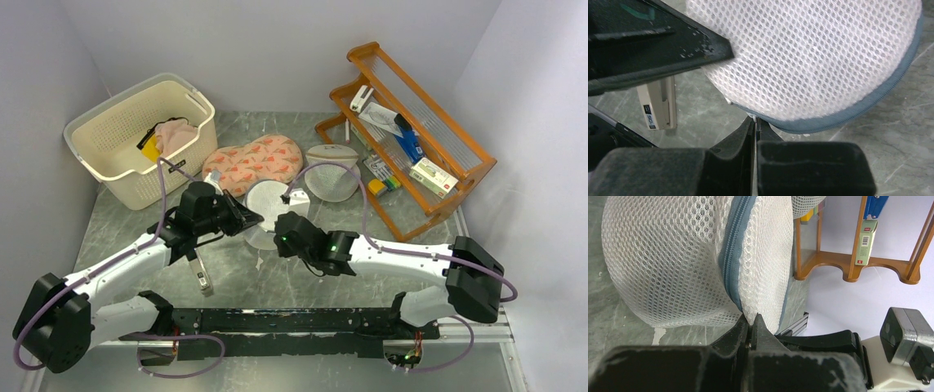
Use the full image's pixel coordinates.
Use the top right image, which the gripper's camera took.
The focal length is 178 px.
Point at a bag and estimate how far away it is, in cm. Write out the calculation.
Location: (808, 61)
Endpoints: (704, 67), (908, 67)
Span in the image = 908 − 704 = 204 px
Real span ≈ 13.5 cm
Distance from the camera = focal length × real span ÷ span in the image = 178 × 13.5 ÷ 204 = 11.8 cm
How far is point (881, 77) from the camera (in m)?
0.112
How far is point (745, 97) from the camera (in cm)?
12.5
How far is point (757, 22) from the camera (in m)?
0.123
